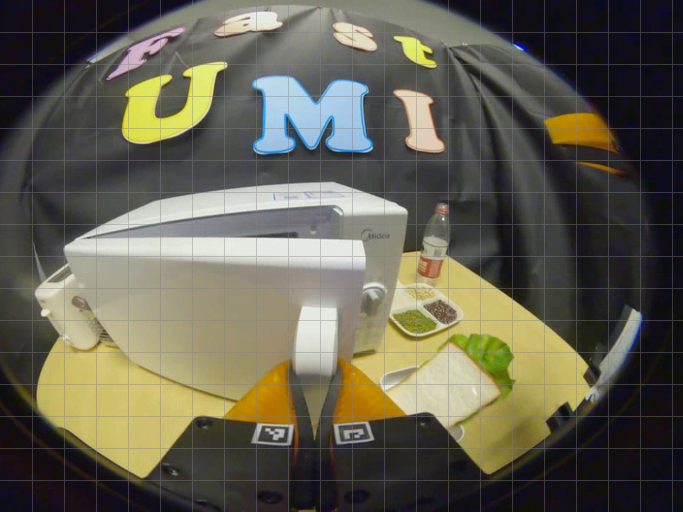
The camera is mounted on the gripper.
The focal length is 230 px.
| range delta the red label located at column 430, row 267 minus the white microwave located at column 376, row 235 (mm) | 291 |
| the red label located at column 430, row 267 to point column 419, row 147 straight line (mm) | 493 |
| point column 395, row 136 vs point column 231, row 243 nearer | point column 231, row 243 |
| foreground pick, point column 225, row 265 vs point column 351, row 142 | point column 225, row 265 |
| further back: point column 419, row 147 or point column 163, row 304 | point column 419, row 147 |
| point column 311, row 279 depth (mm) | 131 |
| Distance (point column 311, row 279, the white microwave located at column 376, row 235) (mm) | 134 |
